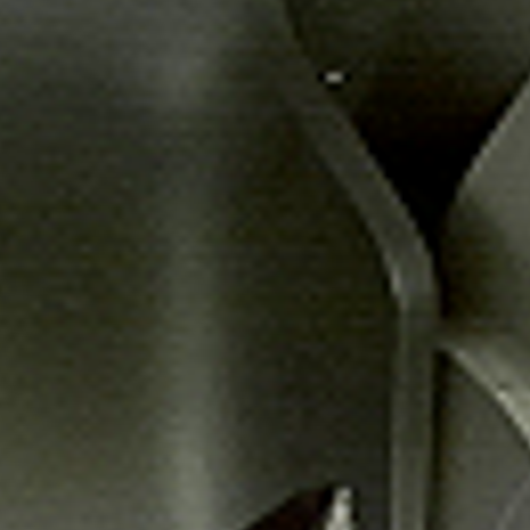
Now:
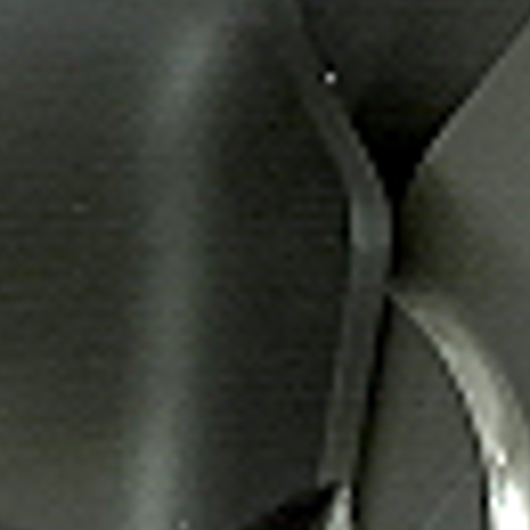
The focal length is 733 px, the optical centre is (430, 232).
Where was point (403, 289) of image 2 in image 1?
[455, 337]
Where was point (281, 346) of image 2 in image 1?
[326, 417]
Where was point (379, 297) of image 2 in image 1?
[431, 353]
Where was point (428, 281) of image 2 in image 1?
[479, 322]
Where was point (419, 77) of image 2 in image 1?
[430, 54]
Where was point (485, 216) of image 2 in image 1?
out of view
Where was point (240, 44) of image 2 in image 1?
[228, 74]
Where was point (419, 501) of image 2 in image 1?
out of view
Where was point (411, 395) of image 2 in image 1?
[480, 455]
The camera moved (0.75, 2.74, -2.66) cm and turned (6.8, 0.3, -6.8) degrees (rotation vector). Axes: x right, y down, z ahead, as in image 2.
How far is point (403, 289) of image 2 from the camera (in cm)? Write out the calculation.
Match in image 1: (455, 337)
Lens distortion: small
Without the rotation = (455, 337) rotated by (-6.8, -0.3, 6.8) degrees = (434, 430)
Disparity in y = 430 − 289 = 141 px
Pixels from centre = 430 − 232 = 198 px
Depth = (focal length × move down − pixels from centre × move ahead) / disparity = (733 × 2.74 − 198 × (-2.66)) / 141 = (2008.42 − (-526.68)) / 141 = 2535.1 / 141 = 18.0 cm
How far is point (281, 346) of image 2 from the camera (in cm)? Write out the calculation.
Match in image 1: (326, 417)
Lens distortion: small
Without the rotation = (326, 417) rotated by (-6.8, -0.3, 6.8) degrees = (291, 498)
Disparity in y = 498 − 346 = 152 px
Pixels from centre = 498 − 232 = 266 px
Depth = (focal length × move down − pixels from centre × move ahead) / disparity = (733 × 2.74 − 266 × (-2.66)) / 152 = (2008.42 − (-707.56)) / 152 = 2715.98 / 152 = 17.9 cm
